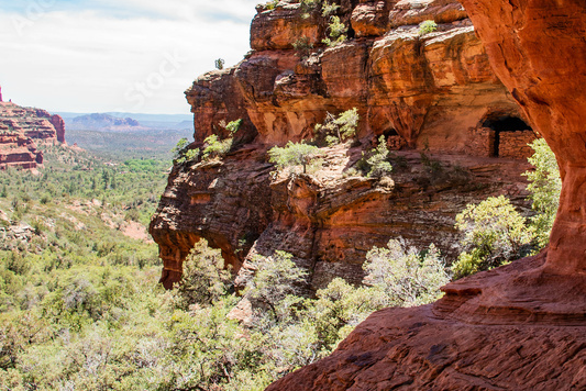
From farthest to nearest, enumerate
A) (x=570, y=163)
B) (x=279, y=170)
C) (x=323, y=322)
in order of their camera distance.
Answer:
(x=279, y=170), (x=323, y=322), (x=570, y=163)

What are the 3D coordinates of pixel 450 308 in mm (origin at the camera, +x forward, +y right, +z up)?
(7750, 2182, -1549)

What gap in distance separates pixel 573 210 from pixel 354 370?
368cm

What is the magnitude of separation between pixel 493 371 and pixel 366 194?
737 inches

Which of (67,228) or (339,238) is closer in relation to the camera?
(339,238)

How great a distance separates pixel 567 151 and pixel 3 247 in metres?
65.8

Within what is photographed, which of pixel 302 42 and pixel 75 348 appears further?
pixel 302 42

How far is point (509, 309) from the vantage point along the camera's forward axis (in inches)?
264

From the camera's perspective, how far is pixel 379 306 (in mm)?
18529

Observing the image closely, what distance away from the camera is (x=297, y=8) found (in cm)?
3280

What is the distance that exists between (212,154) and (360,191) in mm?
15101

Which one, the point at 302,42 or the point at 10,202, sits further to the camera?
the point at 10,202

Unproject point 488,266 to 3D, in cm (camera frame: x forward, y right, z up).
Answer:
(1778, 629, -227)

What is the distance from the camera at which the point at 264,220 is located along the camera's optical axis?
32062mm

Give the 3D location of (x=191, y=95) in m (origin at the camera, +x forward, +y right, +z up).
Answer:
(41.42, -7.07, 7.25)

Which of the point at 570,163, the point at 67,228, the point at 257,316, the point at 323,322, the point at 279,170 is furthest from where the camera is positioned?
the point at 67,228

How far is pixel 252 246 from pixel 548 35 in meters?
25.3

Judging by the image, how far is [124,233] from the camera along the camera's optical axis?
8390 centimetres

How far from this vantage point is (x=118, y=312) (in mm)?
31957

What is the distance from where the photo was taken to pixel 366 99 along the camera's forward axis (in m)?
28.1

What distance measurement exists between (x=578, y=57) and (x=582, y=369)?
139 inches

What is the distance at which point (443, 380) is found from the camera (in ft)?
18.9

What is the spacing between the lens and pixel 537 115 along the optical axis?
774 cm
